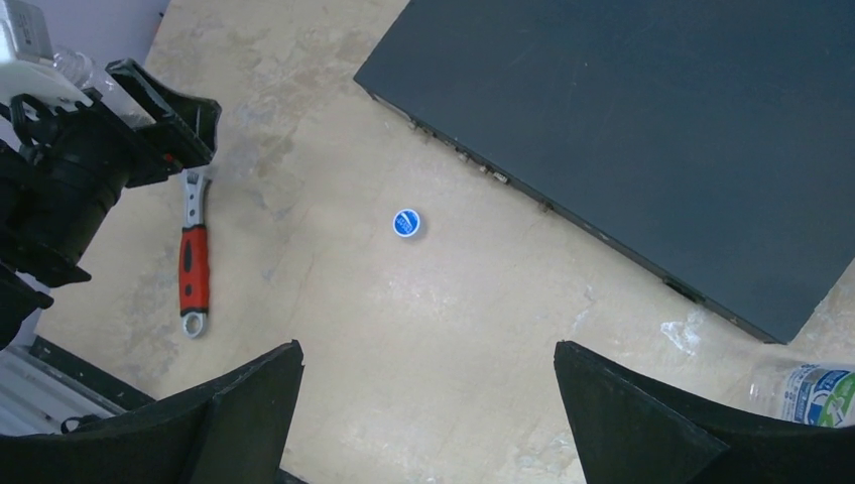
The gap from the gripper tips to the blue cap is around 0.299 m.
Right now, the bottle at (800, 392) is 0.242 m from the gripper tips.
